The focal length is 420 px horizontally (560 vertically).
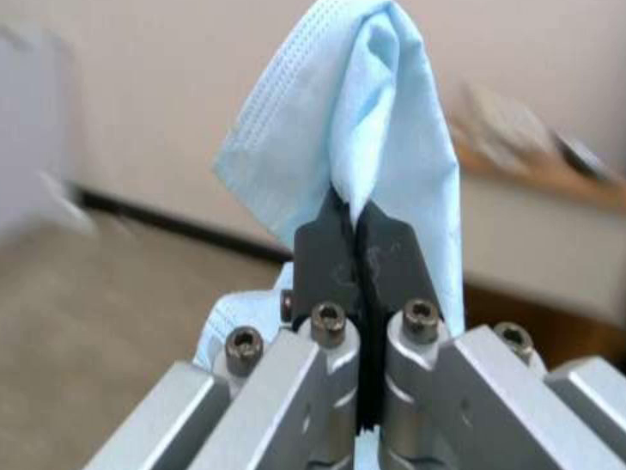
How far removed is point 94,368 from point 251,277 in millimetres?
425

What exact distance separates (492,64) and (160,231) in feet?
3.170

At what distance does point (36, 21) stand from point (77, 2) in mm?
153

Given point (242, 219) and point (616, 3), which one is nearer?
point (616, 3)

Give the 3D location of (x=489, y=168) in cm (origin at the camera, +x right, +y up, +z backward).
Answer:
(31.1, 8.8, -73.8)

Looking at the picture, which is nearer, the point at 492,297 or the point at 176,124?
the point at 492,297

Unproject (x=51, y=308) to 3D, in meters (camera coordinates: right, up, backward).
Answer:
(-0.589, -0.124, -0.940)

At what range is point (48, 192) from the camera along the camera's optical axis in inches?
48.36

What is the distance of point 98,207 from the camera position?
1.294 metres

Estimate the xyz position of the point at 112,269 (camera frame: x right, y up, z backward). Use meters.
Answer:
(-0.517, -0.066, -1.078)

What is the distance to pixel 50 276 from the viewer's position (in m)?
1.019

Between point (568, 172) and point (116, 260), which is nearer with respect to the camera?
point (568, 172)

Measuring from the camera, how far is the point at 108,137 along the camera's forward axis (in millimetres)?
1243

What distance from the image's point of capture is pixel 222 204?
48.49 inches

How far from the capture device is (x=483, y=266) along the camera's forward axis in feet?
2.668

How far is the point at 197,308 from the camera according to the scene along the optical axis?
1.013 meters

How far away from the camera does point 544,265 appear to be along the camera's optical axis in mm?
783

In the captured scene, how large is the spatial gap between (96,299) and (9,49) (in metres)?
0.570

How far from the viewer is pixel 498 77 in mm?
1000

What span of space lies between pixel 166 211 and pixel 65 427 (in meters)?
0.632

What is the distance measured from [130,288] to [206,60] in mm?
486
